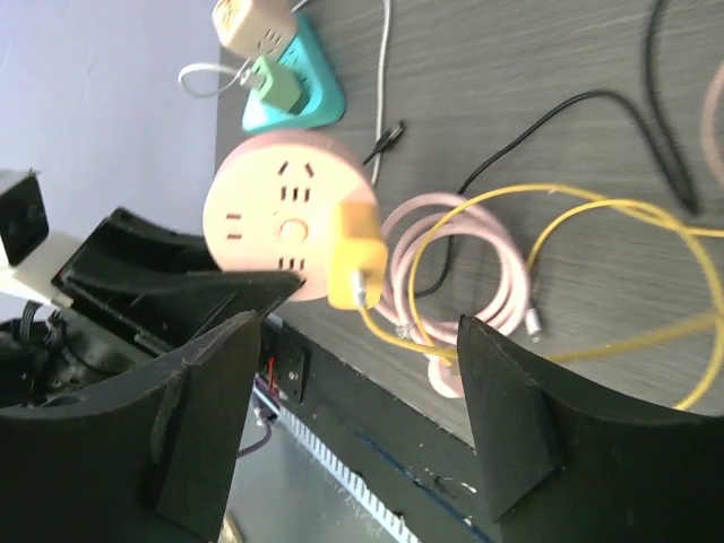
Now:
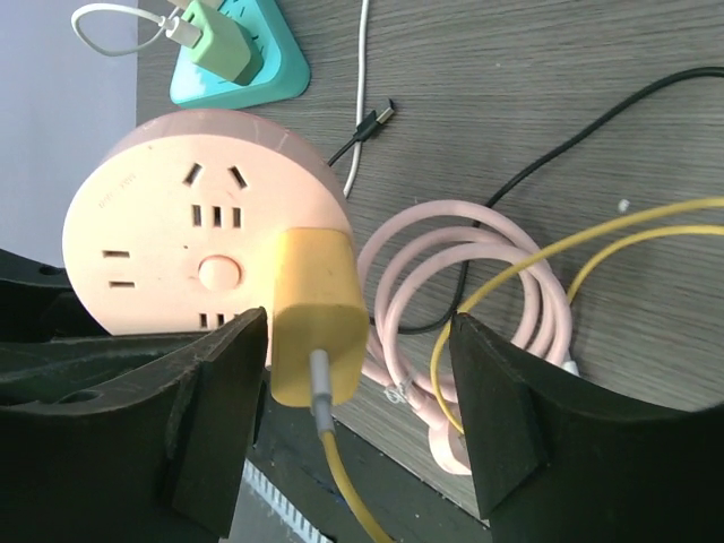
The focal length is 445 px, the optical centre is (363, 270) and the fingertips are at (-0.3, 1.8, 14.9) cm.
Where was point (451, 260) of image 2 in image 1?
[441, 234]
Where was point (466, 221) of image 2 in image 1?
[451, 207]
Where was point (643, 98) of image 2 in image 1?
[560, 112]
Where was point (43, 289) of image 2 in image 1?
[174, 245]
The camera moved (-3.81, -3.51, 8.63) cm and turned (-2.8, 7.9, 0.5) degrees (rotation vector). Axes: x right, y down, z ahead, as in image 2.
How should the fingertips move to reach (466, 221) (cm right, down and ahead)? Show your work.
In image 1: (451, 207)
Lens distortion: small
Corrected for the turn = (451, 207) rotated by (2.8, -7.9, -0.5) degrees = (388, 185)
Shift in x = 388 − 466 = -78 px
Pixels from centre = 388 − 363 = 25 px
Depth = (focal length × move right − pixels from centre × move ahead) / shift = (445 × (-3.81) − 25 × 8.63) / (-78) = (-1695.45 − 215.75) / (-78) = -1911.2 / (-78) = 24.5 cm
Right of the camera = (x − centre x) × depth / focal length = (466 − 363) × 24.5 / 445 = 5.7 cm
Down from the camera = (y − centre y) × depth / focal length = (221 − 270) × 24.5 / 445 = -2.7 cm
Offset = (right, down, depth) − fingertips = (5.7, -2.7, 24.5) − (-0.3, 1.8, 14.9) = (6.0, -4.5, 9.6) cm
Between the fingers? no
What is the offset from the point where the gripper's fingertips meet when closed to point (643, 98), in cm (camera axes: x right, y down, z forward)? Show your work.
In image 1: (560, 112)
Lens distortion: small
Corrected for the turn = (560, 112) rotated by (2.8, -7.9, -0.5) degrees = (492, 94)
Shift in x = 492 − 643 = -151 px
Pixels from centre = 492 − 363 = 129 px
Depth = (focal length × move right − pixels from centre × move ahead) / shift = (445 × (-3.81) − 129 × 8.63) / (-151) = (-1695.45 − 1113.27) / (-151) = -2808.72 / (-151) = 18.6 cm
Right of the camera ≈ 11.9 cm
Down from the camera ≈ -7.3 cm
Offset = (right, down, depth) − fingertips = (11.9, -7.3, 18.6) − (-0.3, 1.8, 14.9) = (12.2, -9.1, 3.7) cm
Between the fingers? no
